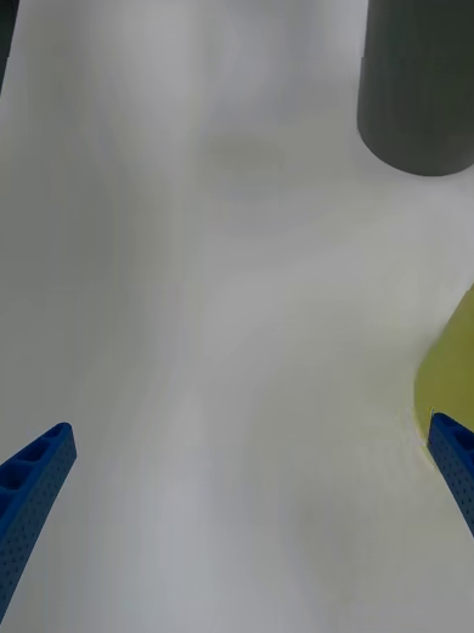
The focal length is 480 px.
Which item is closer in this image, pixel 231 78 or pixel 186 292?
pixel 186 292

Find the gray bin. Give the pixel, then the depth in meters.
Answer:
(446, 58), 0.379 meters

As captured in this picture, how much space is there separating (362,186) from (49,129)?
0.38 meters

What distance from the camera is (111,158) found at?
21.76 inches

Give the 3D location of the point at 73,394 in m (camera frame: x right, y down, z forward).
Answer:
(-0.150, 0.071, 0.448)

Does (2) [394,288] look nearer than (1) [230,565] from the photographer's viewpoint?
No

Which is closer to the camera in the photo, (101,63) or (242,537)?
(242,537)

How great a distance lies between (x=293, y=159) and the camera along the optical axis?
0.55 metres

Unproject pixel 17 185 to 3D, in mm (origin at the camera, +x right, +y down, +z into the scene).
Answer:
(-250, -150, 544)

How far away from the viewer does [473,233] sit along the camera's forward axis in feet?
1.64

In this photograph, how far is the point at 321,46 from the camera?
617 mm

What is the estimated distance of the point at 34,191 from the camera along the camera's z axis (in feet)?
1.77

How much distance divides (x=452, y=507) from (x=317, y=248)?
0.27 metres

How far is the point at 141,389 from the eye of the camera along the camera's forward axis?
44.8 centimetres

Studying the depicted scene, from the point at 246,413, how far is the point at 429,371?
0.17 meters

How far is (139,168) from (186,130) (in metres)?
0.08

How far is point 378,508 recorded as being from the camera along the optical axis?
1.337 ft

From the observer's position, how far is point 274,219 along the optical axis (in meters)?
0.52
